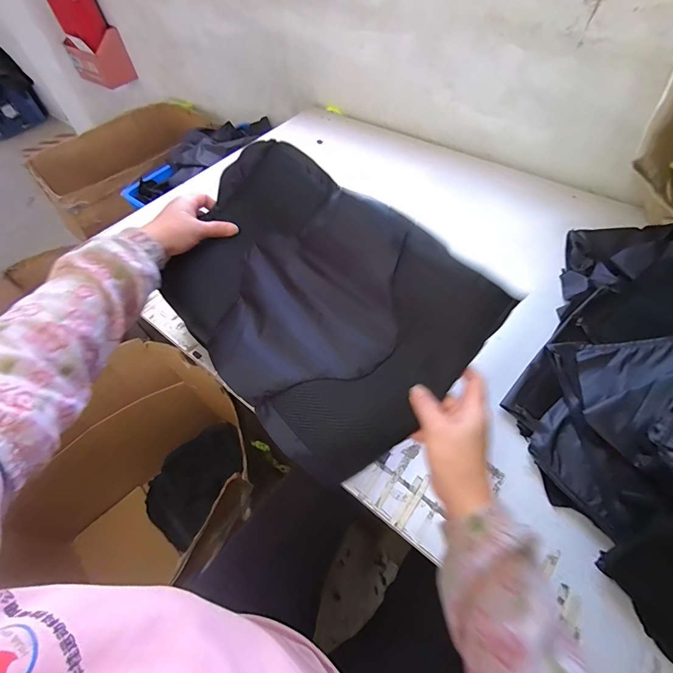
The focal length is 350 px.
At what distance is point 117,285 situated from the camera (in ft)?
1.260

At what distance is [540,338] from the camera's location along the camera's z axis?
0.595 m

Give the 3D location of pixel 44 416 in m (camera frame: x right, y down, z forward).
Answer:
(-0.242, 0.066, 0.290)

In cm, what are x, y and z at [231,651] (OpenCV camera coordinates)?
(-7.9, 23.8, 26.4)

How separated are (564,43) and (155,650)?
107.5 centimetres

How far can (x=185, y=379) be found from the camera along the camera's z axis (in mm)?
1051

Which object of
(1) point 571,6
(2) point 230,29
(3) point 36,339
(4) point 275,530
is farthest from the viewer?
(2) point 230,29

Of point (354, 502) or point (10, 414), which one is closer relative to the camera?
point (10, 414)

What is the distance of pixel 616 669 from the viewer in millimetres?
375

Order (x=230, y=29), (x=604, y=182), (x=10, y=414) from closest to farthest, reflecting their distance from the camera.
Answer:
(x=10, y=414), (x=604, y=182), (x=230, y=29)

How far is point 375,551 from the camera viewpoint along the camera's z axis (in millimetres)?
1055

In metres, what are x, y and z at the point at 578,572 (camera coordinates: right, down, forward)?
(0.290, 0.283, 0.419)

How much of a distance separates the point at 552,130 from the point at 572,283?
0.412m

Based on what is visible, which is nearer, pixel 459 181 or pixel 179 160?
pixel 459 181

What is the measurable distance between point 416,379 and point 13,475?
35.7 cm

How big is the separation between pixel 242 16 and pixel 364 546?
195.2 centimetres

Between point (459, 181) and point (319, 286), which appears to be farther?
point (459, 181)

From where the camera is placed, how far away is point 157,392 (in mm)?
1034

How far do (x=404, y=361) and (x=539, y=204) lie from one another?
0.672m

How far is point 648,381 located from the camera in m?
0.483

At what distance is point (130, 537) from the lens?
1143 mm

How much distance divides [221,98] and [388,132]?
1.055 metres

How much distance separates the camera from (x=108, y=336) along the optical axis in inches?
15.04
